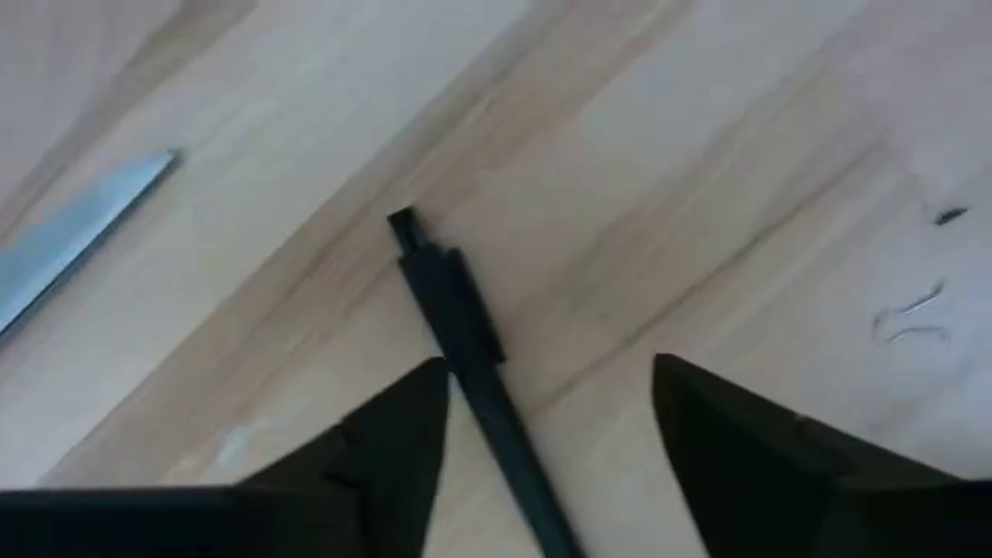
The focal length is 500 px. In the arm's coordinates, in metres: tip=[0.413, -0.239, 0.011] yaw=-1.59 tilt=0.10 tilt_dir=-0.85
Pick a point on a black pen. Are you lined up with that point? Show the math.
Black pen: pixel (467, 332)
Where the gripper would land: (538, 348)
Error right in the picture: about -0.017 m
Error up in the picture: about 0.006 m
Picture right, in the arm's axes = (cos(yaw), sin(yaw)) = (cos(-1.59), sin(-1.59)) = (-0.019, -1.000)
Picture up, in the arm's axes = (-sin(yaw), cos(yaw)) = (1.000, -0.019)
Move = error right * picture right + error up * picture up = -0.017 * (-0.019, -1.000) + 0.006 * (1.000, -0.019) = (0.006, 0.017) m
Goal = tip + move = (0.413, -0.239) + (0.006, 0.017) = (0.419, -0.222) m
Distance to move = sqrt(0.006^2 + 0.017^2) = 0.018 m
Lined up (within 0.02 m)? 0.018 < 0.02, so yes
